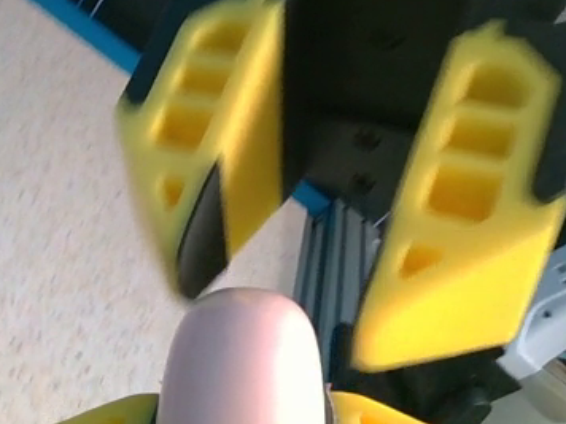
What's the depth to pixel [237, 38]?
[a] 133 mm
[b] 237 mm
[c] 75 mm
a
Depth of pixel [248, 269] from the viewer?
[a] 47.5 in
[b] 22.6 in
b
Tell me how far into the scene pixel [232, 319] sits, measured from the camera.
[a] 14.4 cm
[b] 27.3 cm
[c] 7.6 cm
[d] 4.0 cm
c
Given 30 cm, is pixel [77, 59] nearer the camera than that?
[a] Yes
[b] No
b
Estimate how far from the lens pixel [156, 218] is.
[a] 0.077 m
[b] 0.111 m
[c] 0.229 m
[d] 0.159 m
b
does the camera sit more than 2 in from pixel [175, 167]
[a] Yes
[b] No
a
